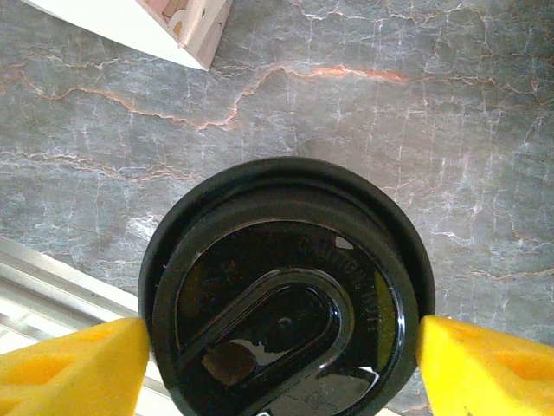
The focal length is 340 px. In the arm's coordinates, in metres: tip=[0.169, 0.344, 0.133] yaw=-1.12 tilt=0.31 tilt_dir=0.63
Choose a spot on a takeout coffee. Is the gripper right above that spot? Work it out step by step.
Takeout coffee: at (286, 303)
Where the gripper would land: (281, 332)
Offset right in the picture ≈ 0.001 m
Offset up in the picture ≈ 0.009 m
Picture right, in the arm's axes = (cos(yaw), sin(yaw)) = (cos(-1.12), sin(-1.12)) = (0.436, -0.900)
Picture up, in the arm's axes = (-sin(yaw), cos(yaw)) = (0.900, 0.436)
Move = offset right * picture right + offset up * picture up = 0.001 * (0.436, -0.900) + 0.009 * (0.900, 0.436) = (0.009, 0.003) m
New position = tip + move = (0.169, 0.344) + (0.009, 0.003) = (0.178, 0.347) m
Length of the move = sqrt(0.009^2 + 0.003^2) = 0.009 m
Lined up (within 0.02 m)? 0.009 < 0.02, so yes
